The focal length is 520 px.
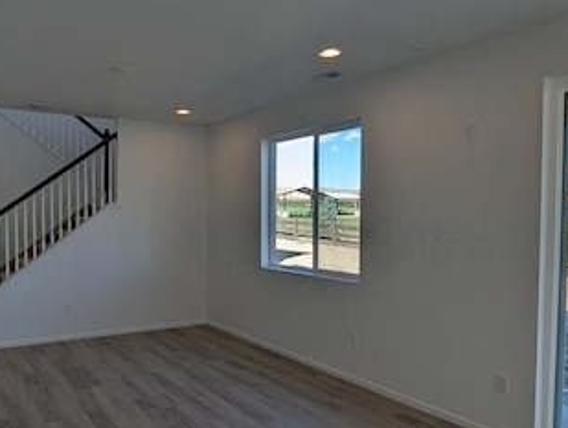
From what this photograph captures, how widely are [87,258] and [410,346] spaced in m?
3.67

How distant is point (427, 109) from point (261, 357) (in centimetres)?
284

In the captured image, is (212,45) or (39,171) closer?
(212,45)

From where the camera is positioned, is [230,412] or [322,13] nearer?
[322,13]

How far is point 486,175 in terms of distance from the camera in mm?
3752

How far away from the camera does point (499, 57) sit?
145 inches

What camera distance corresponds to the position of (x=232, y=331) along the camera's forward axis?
6.18m

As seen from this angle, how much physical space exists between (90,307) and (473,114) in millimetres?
4439

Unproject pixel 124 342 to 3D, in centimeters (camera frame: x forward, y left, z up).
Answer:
(562, 184, -147)

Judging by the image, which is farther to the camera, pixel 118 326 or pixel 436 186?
pixel 118 326

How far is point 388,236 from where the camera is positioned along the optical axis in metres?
4.39

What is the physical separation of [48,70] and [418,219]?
122 inches

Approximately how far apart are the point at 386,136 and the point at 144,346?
331 cm

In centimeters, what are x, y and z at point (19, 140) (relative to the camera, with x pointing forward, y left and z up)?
(644, 355, 98)

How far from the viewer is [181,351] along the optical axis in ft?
17.5

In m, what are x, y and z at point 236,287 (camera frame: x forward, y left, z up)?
(6.14, 0.61, -0.89)

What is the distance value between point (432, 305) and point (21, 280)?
4.19 metres

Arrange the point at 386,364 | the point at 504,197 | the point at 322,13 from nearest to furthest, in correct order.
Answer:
the point at 322,13 < the point at 504,197 < the point at 386,364

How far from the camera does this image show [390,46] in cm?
379

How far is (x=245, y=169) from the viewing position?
6.02 m

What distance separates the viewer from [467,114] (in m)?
3.86

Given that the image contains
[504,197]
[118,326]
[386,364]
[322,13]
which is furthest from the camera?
[118,326]

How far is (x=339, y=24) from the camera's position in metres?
3.29
